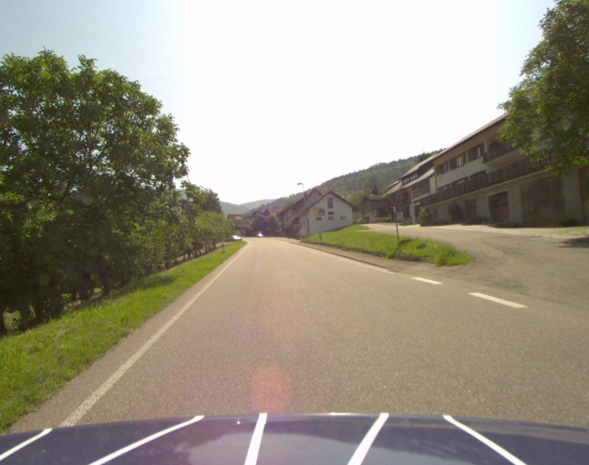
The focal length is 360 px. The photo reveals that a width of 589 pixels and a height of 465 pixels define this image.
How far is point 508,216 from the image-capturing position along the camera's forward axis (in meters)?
32.8

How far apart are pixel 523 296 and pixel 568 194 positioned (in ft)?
73.6

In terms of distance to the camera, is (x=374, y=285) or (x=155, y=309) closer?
(x=155, y=309)

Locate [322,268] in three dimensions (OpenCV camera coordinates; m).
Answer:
(1.18, 1.63, 16.42)

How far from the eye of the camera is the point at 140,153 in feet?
42.1

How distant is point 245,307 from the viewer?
8077 mm

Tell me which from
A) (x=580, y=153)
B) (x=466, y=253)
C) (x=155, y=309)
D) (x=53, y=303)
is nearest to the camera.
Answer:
(x=155, y=309)

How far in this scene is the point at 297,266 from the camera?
57.2 ft

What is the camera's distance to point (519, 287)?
9251 mm

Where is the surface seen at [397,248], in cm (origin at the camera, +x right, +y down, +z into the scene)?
(509, 80, 1865)

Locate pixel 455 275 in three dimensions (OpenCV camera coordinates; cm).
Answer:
(508, 137, 1199)

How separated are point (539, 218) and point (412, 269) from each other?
2029 centimetres

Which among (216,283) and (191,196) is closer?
(216,283)

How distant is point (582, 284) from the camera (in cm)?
884

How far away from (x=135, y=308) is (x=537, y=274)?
34.1 feet

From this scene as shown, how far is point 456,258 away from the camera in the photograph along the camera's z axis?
13.8 metres

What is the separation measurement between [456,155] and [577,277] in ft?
116

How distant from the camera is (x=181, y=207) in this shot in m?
13.0

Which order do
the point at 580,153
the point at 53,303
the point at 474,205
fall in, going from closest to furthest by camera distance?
the point at 53,303, the point at 580,153, the point at 474,205

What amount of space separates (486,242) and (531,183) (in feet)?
49.6

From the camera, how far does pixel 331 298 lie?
351 inches

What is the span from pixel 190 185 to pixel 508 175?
90.0 ft

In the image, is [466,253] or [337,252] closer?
[466,253]
